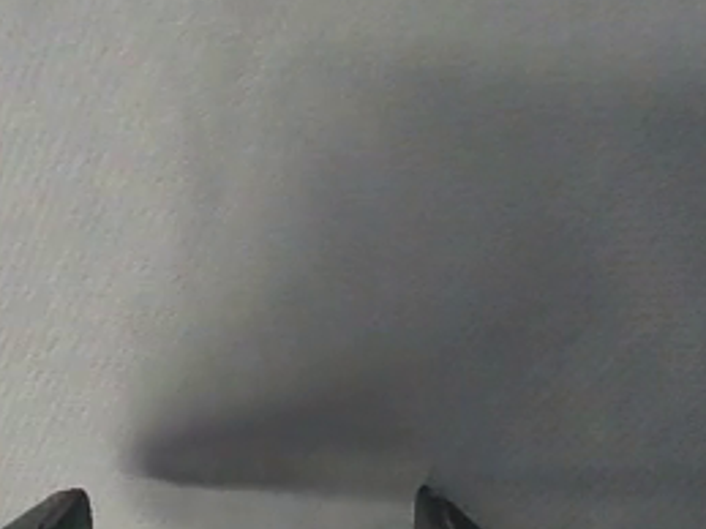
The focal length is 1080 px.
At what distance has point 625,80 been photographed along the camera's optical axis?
118mm

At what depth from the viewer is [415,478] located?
0.146 meters

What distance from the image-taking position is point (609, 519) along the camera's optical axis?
0.470 feet

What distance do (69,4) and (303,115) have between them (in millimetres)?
30

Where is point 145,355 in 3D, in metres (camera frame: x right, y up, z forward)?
(-0.029, -0.013, 0.146)

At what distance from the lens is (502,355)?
13.5 centimetres

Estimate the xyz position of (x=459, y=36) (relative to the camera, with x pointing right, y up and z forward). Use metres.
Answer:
(0.011, 0.024, 0.119)

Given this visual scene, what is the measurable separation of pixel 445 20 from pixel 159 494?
8.1 centimetres

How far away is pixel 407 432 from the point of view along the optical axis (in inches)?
5.64

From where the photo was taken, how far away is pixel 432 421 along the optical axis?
0.465ft

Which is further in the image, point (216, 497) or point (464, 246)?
point (216, 497)

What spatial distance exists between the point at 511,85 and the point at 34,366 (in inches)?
3.05

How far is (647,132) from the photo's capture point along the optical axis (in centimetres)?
12.0

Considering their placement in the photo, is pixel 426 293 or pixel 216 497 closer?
pixel 426 293

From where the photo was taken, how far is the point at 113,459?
15.6cm

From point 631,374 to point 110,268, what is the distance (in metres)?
0.068

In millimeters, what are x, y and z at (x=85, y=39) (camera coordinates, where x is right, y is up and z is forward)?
(-31, 26, 127)

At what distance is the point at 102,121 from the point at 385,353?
0.150ft

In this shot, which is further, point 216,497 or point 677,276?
point 216,497

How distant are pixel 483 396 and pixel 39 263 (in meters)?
0.061

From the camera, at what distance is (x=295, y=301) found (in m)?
0.138
